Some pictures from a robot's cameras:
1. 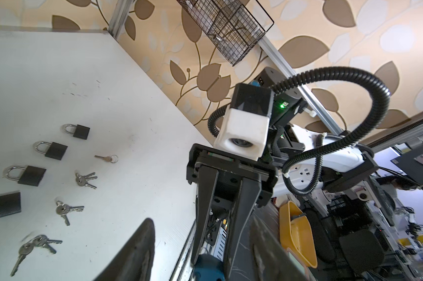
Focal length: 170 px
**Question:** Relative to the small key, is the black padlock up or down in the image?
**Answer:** up

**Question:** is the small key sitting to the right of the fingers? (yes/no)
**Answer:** no

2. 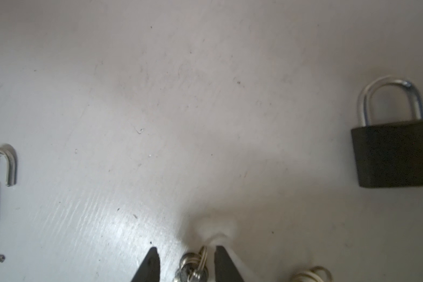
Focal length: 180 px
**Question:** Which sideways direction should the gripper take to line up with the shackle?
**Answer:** right

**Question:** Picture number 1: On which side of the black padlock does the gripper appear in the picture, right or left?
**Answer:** right

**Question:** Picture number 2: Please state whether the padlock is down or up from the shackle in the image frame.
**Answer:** down

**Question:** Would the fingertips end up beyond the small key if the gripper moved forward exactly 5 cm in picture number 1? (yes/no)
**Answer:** no

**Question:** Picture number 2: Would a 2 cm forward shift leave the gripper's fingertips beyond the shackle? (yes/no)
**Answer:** no

